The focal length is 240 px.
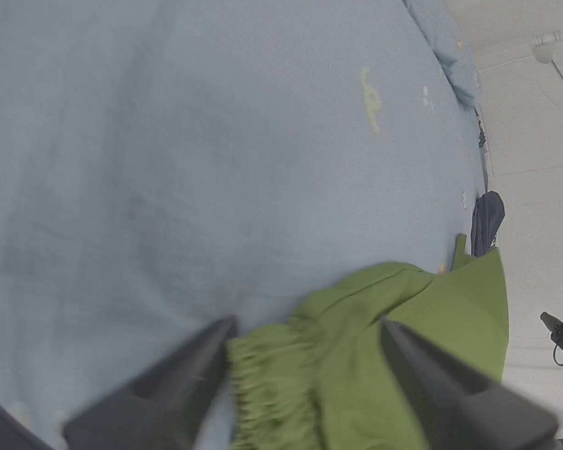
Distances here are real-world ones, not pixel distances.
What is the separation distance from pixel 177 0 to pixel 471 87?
77.0cm

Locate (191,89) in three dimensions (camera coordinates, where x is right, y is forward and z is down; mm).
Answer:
(-33, 74, -47)

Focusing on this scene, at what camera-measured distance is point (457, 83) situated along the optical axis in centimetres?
46.2

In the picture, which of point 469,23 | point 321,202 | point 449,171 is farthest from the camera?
point 469,23

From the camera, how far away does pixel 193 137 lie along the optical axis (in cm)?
7.5

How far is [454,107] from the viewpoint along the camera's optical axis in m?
0.437

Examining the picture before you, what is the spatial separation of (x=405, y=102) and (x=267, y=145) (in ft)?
0.640

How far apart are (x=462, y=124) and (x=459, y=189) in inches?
11.51

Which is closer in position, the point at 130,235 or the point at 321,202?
the point at 130,235

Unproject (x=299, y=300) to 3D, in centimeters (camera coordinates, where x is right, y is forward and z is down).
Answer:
(0.8, 10.3, 3.3)

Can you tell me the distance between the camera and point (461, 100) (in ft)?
1.757

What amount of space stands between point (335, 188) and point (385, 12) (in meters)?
0.277

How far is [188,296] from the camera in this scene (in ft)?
0.239

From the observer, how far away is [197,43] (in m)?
0.074

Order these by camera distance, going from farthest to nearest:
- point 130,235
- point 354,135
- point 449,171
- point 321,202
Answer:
point 449,171
point 354,135
point 321,202
point 130,235

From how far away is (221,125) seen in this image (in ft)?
0.268

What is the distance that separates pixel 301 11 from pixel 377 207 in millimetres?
136

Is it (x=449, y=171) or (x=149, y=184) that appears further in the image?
(x=449, y=171)

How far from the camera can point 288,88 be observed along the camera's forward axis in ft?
0.339

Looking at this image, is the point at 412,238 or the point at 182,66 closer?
the point at 182,66

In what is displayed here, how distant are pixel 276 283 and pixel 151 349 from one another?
51mm

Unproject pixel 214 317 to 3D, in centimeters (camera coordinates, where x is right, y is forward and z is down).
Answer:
(-2.3, 7.8, 3.1)

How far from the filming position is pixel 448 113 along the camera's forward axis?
36.7cm
